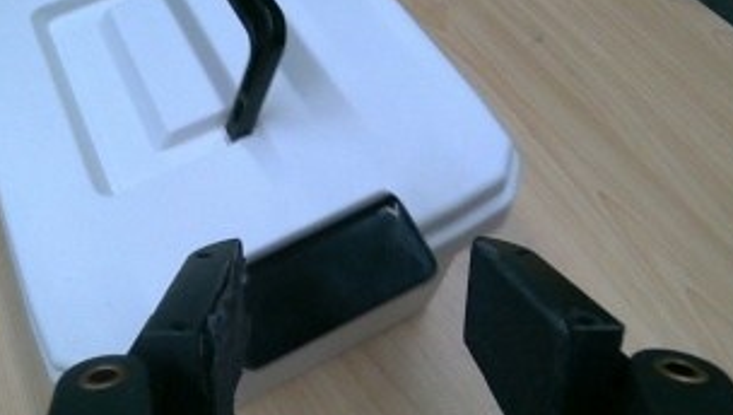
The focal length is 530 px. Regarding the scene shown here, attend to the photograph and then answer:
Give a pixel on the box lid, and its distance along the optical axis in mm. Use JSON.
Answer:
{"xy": [165, 133], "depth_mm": 190}

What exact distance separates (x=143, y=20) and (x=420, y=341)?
0.710 ft

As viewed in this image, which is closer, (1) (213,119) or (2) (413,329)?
(1) (213,119)

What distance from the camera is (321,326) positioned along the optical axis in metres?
0.154

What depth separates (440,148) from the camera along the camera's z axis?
0.617ft

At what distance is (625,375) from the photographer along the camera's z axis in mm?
71

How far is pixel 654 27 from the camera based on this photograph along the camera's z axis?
43.2 cm

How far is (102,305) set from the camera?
15.8cm

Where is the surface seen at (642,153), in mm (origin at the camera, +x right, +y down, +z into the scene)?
(183, -35, 372)

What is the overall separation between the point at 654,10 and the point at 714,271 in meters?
0.221

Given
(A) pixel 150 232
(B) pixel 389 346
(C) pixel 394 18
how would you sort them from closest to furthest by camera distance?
1. (A) pixel 150 232
2. (C) pixel 394 18
3. (B) pixel 389 346

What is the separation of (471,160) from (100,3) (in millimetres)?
177

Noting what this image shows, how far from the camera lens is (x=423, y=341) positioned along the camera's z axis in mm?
301

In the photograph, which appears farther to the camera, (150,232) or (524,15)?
(524,15)

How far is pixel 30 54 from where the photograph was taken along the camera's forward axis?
0.679 ft

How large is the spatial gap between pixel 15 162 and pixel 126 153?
0.132 ft

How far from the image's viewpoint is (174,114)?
0.635 ft

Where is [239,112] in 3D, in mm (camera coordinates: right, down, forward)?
(-46, -34, 186)
